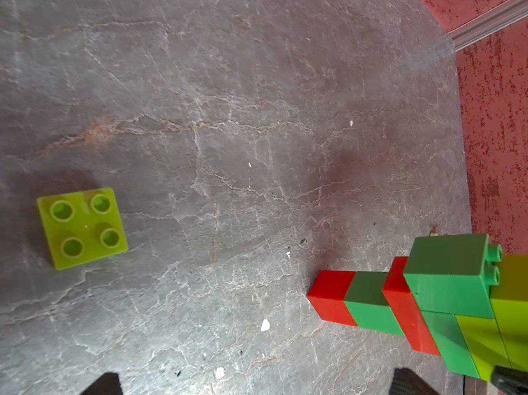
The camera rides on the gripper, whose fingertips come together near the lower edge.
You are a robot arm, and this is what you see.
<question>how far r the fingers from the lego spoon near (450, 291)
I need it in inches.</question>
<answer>Approx. 5 in.</answer>
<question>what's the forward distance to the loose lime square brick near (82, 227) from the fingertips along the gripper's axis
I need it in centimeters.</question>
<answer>Approx. 5 cm.</answer>
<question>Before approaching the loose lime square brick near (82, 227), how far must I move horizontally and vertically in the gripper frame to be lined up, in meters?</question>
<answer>0.08 m left, 0.03 m up.</answer>
